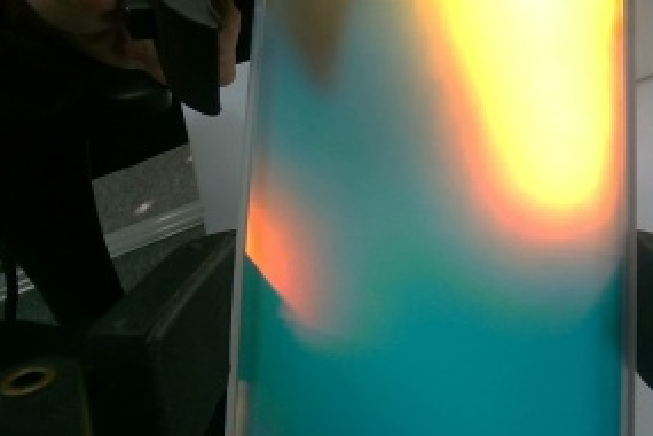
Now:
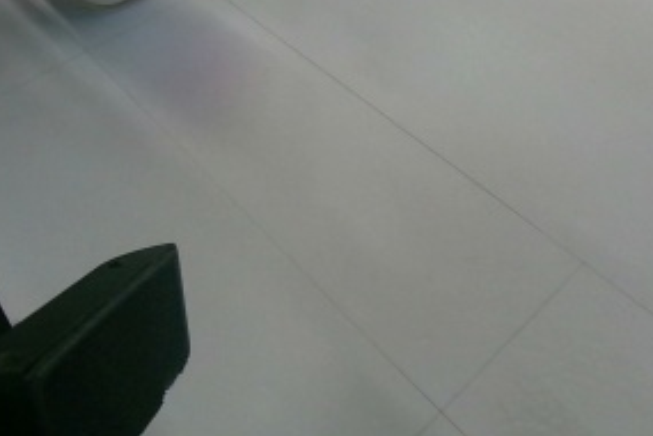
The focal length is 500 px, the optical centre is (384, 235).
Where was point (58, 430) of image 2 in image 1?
on the gripper
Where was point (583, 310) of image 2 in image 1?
out of view
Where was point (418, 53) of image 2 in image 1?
out of view
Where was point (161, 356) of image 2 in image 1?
on the gripper
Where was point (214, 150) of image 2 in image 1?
hidden
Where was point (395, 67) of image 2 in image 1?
out of view
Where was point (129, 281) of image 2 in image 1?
on the gripper
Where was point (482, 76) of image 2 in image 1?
out of view
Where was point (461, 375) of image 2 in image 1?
out of view
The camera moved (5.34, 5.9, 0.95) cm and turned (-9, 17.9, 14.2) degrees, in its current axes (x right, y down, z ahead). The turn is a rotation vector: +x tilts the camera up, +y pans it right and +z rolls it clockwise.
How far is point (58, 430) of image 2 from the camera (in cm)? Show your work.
Match in image 1: it moves with the camera, so can't triangulate
Depth ~ 5.7 cm
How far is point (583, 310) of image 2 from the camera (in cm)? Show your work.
Match in image 1: out of view, so can't triangulate
Depth ~ 21.2 cm
